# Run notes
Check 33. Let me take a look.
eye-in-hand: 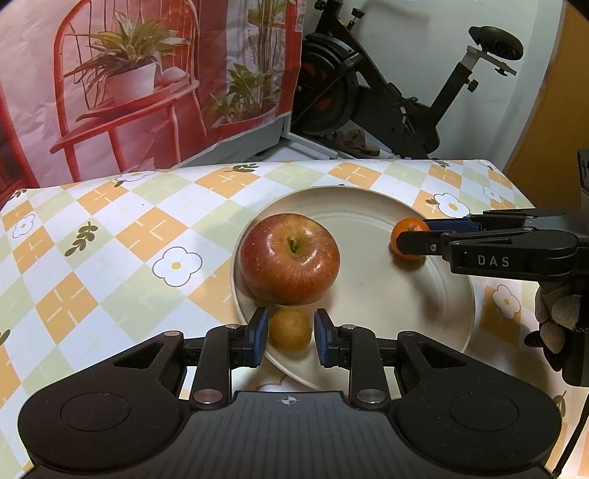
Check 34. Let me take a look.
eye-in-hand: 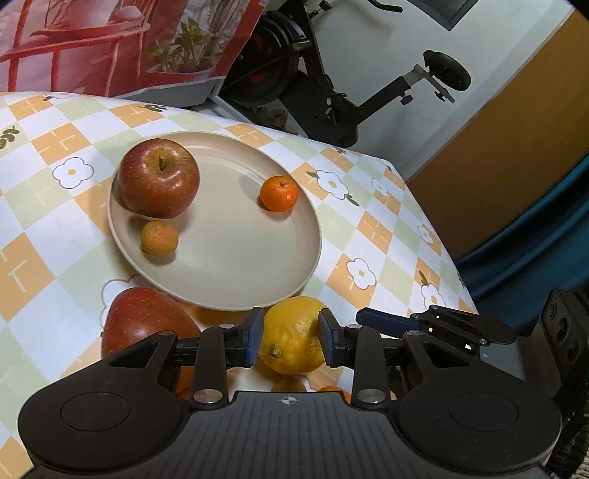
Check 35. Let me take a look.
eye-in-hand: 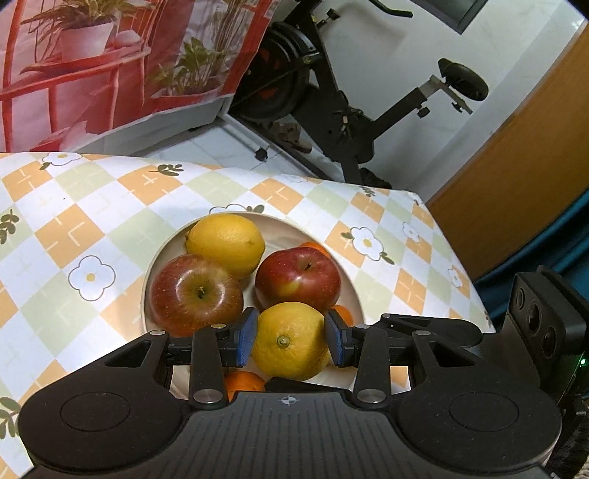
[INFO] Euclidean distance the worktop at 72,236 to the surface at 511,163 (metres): 0.913
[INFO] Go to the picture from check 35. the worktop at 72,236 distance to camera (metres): 0.192
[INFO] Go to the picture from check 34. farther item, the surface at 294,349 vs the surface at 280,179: surface at 280,179
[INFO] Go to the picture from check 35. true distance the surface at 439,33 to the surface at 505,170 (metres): 0.765
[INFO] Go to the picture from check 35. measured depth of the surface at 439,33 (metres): 0.849
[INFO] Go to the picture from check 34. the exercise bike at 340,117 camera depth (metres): 1.077
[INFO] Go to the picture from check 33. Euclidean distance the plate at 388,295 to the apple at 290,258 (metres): 0.100
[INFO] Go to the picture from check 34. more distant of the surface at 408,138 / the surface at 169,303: surface at 408,138
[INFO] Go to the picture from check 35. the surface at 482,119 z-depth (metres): 0.969
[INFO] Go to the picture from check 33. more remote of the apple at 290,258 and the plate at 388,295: plate
